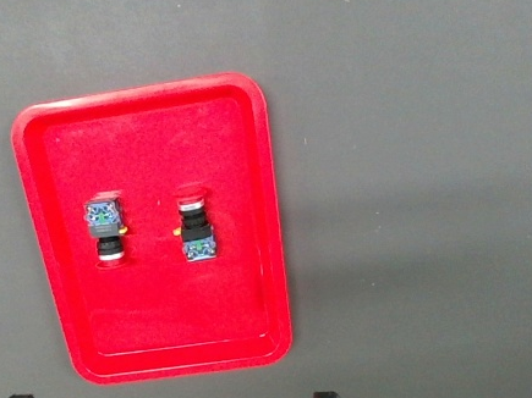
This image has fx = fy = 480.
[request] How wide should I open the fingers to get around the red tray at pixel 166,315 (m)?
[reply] ~0.267 m
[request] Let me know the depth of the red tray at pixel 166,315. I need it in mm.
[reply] ~578 mm
